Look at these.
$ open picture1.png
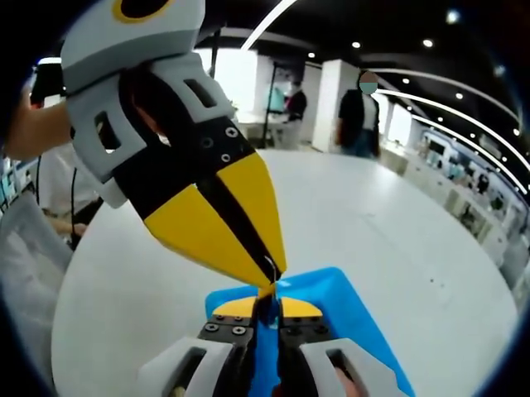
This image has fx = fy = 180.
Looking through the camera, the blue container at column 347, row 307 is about 132 millimeters away.
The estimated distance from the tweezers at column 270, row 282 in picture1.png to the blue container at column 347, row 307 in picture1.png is 110 millimeters.
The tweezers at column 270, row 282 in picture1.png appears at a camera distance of 72 millimeters.
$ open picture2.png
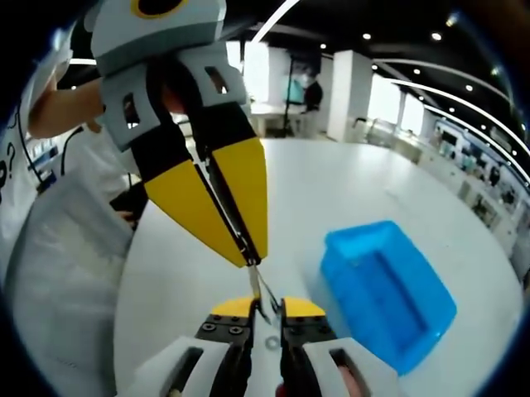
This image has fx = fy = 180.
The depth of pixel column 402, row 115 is 2880 millimeters.
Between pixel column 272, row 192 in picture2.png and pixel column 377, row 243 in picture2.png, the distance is 218 millimeters.
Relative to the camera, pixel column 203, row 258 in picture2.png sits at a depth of 217 millimeters.
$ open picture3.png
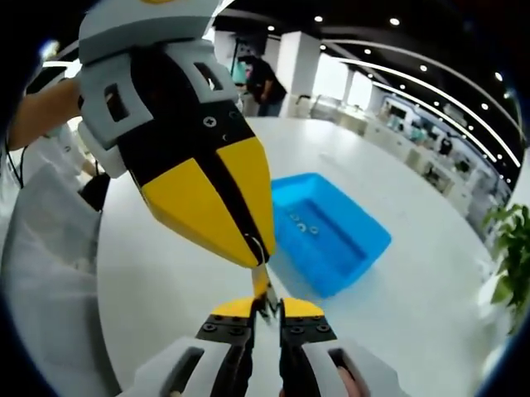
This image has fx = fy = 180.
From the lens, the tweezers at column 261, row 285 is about 87 millimeters away.
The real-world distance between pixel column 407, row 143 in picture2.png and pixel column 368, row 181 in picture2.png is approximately 2444 millimeters.
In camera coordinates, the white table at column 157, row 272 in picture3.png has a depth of 180 millimeters.
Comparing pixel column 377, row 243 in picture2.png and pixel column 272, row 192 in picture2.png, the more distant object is pixel column 272, row 192 in picture2.png.
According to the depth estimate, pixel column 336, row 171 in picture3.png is 444 millimeters from the camera.
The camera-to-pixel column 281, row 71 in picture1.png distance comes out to 1374 millimeters.
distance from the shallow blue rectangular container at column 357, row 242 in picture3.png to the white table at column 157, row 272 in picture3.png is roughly 283 millimeters
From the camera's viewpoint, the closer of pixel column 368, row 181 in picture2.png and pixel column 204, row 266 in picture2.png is pixel column 204, row 266 in picture2.png.
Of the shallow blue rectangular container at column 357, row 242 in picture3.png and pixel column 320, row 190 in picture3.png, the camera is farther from pixel column 320, row 190 in picture3.png.
